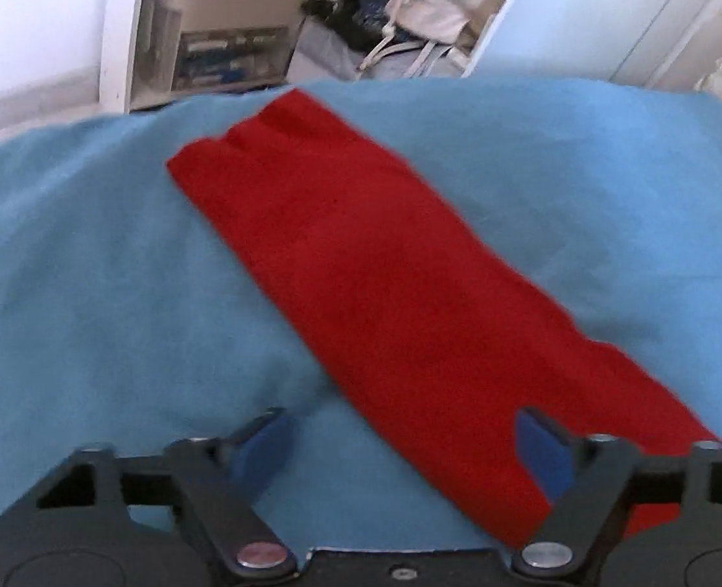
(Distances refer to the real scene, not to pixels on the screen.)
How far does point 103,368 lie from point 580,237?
286 millimetres

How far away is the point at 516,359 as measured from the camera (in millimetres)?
180

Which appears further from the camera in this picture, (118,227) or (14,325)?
(118,227)

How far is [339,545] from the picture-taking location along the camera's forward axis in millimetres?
142

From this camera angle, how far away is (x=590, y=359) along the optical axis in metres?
0.193

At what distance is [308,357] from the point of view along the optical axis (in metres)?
0.176

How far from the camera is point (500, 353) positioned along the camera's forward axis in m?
0.181

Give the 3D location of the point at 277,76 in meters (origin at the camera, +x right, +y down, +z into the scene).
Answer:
(-0.164, -0.407, 0.832)

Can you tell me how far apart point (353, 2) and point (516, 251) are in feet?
2.202

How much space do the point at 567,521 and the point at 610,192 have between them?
0.360m

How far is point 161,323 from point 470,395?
0.382 ft

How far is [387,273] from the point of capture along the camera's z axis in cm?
19.0

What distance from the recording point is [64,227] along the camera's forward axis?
163 mm

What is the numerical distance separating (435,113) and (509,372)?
0.198 m

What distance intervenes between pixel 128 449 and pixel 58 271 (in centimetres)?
7.1

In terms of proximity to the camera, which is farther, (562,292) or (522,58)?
(522,58)

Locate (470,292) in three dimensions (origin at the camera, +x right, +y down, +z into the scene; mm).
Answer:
(44, -1, 192)

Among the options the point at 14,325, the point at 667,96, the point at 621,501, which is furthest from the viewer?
the point at 667,96

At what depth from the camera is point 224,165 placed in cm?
20.4

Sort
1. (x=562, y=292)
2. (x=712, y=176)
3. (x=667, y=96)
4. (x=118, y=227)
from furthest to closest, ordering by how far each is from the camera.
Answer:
(x=667, y=96)
(x=712, y=176)
(x=562, y=292)
(x=118, y=227)

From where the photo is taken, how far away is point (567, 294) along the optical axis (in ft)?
0.847

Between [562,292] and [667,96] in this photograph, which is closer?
[562,292]

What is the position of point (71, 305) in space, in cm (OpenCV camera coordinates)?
(-10.4, 0.4, 15.0)
